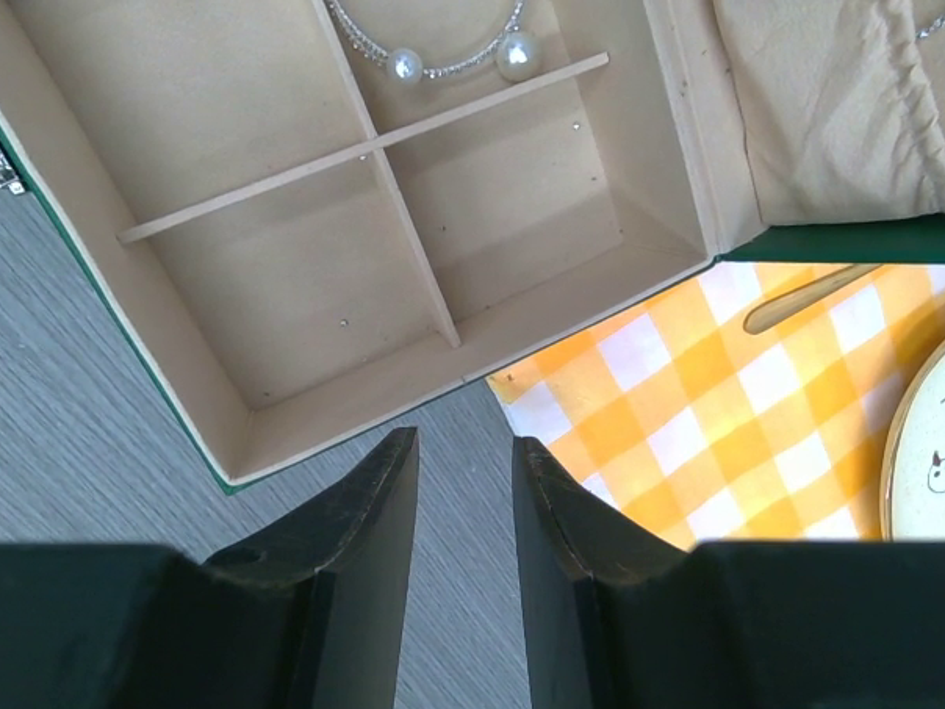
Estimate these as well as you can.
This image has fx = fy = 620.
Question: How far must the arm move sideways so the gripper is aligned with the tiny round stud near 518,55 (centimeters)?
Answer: 1.7 to the right

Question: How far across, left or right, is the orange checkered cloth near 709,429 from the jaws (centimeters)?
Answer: 11.1 to the right

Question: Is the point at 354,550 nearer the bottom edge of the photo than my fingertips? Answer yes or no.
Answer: yes

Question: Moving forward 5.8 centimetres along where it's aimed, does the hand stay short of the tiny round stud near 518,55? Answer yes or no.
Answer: yes

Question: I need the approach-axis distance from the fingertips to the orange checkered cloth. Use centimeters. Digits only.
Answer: 7.9

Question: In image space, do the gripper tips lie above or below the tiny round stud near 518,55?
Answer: below

